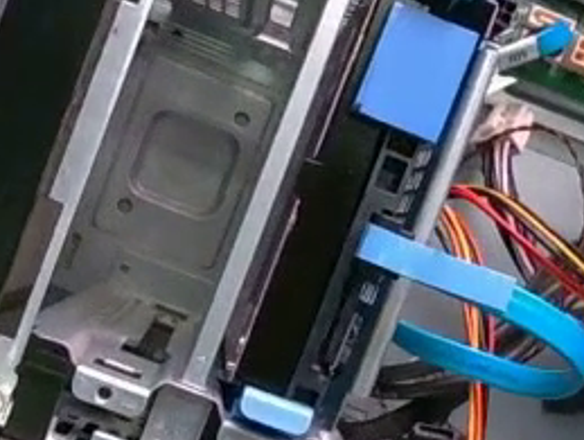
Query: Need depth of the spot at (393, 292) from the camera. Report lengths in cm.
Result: 21.2 cm
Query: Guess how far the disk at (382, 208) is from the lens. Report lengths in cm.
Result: 20.6 cm
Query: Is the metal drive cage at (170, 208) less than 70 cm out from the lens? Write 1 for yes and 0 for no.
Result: 1
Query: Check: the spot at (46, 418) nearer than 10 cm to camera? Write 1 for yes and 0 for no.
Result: 0
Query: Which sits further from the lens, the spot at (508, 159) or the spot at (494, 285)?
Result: The spot at (508, 159)
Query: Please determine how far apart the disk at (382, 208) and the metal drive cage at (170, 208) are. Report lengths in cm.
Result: 16.2 cm
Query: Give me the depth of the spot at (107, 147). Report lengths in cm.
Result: 35.0 cm
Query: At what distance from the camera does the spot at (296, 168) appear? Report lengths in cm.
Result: 21.1 cm
